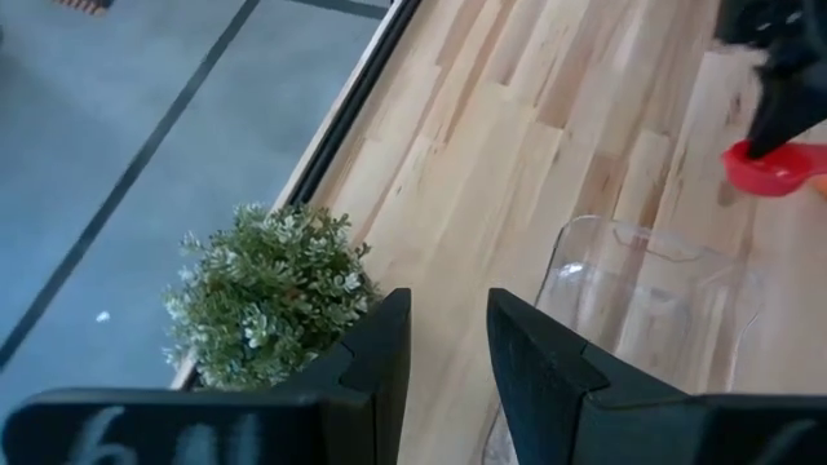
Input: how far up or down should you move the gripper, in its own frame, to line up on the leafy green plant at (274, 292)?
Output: 84 millimetres down
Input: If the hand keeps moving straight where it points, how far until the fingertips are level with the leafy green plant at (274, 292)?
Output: 169 millimetres
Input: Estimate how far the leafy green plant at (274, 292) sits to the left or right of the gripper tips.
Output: 111 millimetres left
